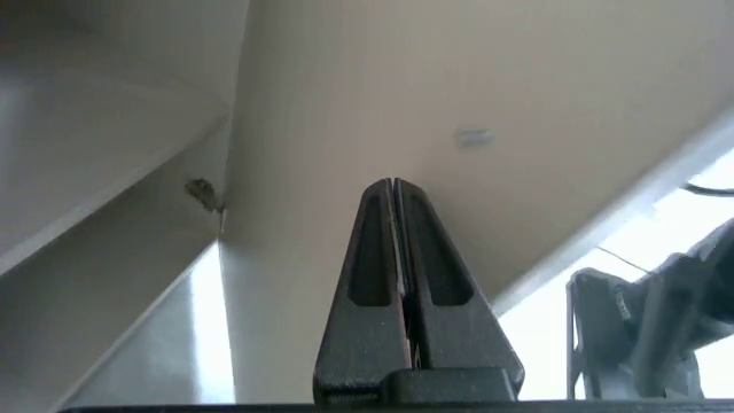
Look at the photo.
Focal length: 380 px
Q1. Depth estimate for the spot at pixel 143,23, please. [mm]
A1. It's about 501 millimeters away.

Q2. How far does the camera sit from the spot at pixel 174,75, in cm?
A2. It's about 52.3 centimeters away.

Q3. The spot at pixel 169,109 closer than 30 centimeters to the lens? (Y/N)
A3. N

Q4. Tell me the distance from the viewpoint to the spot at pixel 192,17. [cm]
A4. I'd estimate 47.3 centimeters.

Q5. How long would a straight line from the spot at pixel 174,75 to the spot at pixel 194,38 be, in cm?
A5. Best guess: 6.6 centimeters.

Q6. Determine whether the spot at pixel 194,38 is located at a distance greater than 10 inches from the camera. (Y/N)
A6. Y

